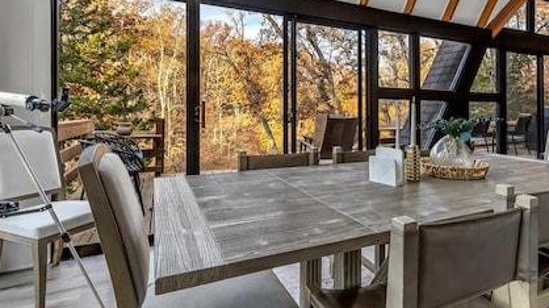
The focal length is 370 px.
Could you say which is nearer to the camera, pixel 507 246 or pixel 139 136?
pixel 507 246

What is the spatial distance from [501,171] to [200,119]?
8.64ft

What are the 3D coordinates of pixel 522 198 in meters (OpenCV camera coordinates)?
(0.68, 0.12, 0.94)

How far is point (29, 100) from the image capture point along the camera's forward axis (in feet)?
6.10

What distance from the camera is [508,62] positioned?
5244mm

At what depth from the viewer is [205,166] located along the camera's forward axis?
3763 mm

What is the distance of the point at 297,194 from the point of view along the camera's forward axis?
1578 millimetres

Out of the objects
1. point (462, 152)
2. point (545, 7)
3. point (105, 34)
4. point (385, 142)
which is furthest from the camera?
point (545, 7)

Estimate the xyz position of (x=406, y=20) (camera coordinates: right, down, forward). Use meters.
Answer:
(1.68, -1.70, 4.41)

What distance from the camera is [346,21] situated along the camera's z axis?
13.5 feet

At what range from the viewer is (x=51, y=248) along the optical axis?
326 centimetres

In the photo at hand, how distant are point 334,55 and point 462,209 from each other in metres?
3.27

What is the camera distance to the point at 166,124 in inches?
150

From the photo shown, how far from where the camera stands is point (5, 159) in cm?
266

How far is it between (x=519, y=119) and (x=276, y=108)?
4.23 metres

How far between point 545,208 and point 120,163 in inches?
59.0

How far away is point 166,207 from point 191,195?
0.17 m

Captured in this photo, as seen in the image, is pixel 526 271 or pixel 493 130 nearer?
pixel 526 271

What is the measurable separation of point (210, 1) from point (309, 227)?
3028mm

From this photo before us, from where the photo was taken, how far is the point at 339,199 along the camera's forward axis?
1468 mm

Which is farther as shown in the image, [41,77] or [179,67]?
[179,67]

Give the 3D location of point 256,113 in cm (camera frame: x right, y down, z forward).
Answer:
(-17, -44, 400)

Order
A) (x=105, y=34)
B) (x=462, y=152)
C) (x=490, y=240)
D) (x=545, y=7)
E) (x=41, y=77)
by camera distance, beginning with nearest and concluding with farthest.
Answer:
1. (x=490, y=240)
2. (x=462, y=152)
3. (x=41, y=77)
4. (x=105, y=34)
5. (x=545, y=7)
